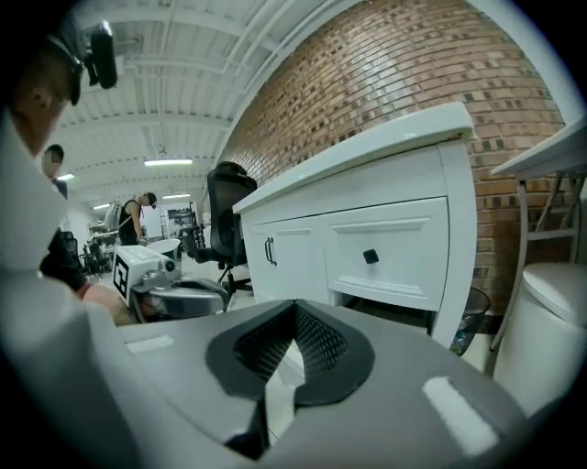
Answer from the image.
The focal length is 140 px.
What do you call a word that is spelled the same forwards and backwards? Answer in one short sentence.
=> It is called a palindrome.
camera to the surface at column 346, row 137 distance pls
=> 67.5 cm
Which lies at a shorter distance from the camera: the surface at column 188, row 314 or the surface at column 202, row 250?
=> the surface at column 188, row 314
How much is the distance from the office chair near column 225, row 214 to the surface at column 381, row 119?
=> 112.9 cm
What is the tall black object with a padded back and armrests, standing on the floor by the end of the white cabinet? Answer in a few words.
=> An office chair
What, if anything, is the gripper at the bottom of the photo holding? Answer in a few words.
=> Nothing
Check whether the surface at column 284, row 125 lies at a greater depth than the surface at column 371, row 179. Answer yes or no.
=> yes
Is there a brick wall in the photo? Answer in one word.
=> Yes
